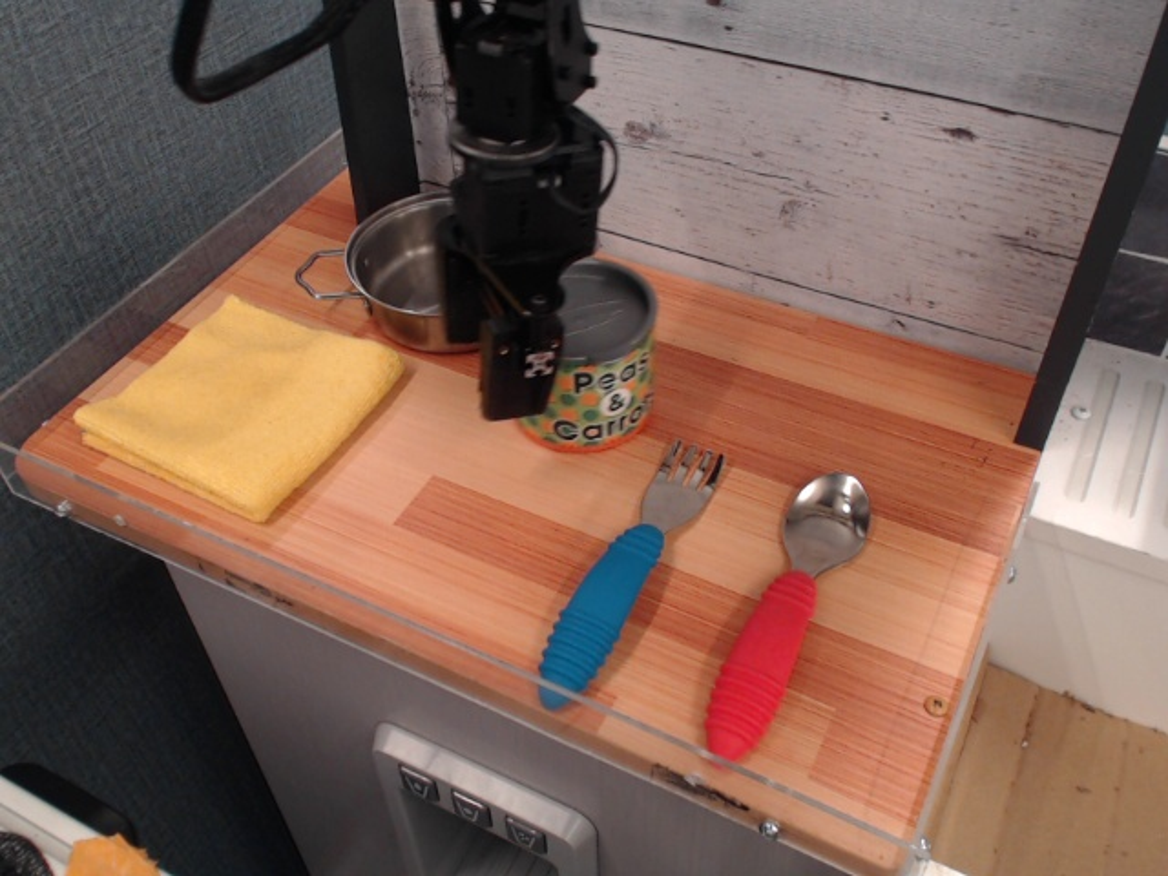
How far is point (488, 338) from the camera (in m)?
0.407
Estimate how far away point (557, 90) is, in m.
0.374
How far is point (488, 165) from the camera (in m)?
0.386
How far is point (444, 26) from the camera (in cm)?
37.2
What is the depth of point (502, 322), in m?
0.405
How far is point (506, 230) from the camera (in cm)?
40.5
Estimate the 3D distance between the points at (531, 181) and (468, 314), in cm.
9.4
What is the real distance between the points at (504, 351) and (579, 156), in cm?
7.5
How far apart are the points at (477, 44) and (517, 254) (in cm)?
7.8
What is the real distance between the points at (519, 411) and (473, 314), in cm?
6.1
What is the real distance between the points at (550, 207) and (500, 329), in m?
0.049
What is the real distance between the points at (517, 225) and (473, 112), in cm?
4.4
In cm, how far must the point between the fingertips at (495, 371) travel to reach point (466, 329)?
2.9
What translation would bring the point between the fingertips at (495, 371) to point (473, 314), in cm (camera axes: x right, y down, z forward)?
-1.0, -2.5, 1.3
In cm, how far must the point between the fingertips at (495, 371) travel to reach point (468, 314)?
3.0
